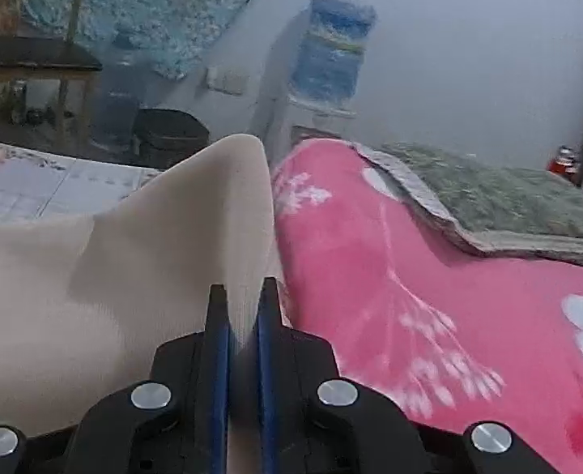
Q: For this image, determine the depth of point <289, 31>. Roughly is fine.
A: Roughly 185 cm
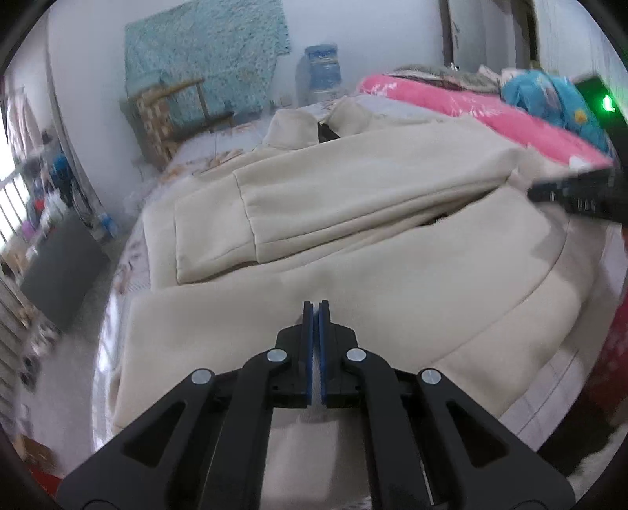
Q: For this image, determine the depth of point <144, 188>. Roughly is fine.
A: Roughly 121 cm
